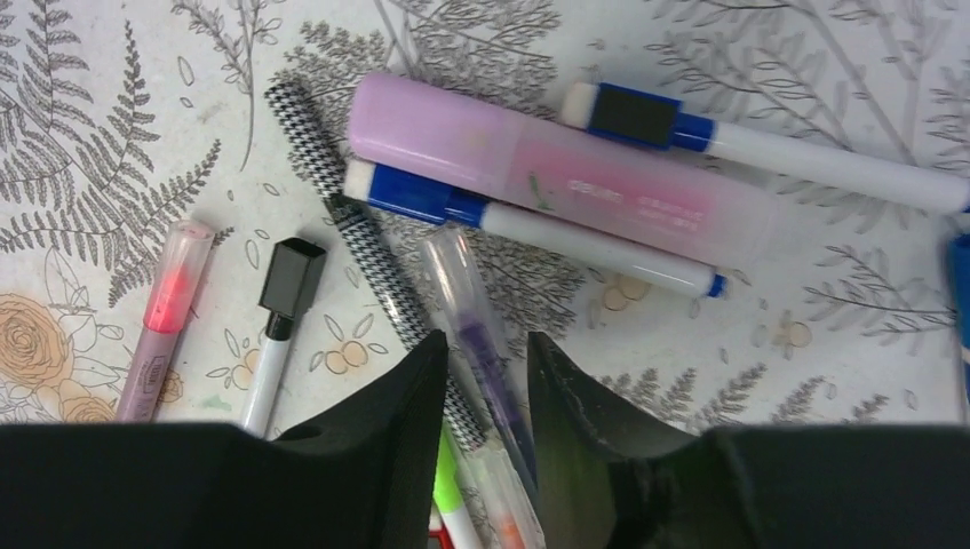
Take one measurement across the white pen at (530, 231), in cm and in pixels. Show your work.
True span ~ 11.3 cm
Opposite edges: (345, 175), (723, 290)
Apparent span = sqrt((723 - 345)**2 + (290 - 175)**2) = 395 px
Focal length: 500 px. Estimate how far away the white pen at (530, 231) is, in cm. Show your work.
Distance from the camera = focal length * true span / apparent span = 500 * 11.3 / 395 = 14.3 cm
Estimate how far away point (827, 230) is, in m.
0.14
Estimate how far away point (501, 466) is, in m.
0.17
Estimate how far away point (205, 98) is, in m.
0.15
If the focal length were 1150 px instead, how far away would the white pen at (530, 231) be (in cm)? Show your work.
Distance from the camera = focal length * true span / apparent span = 1150 * 11.3 / 395 = 32.9 cm
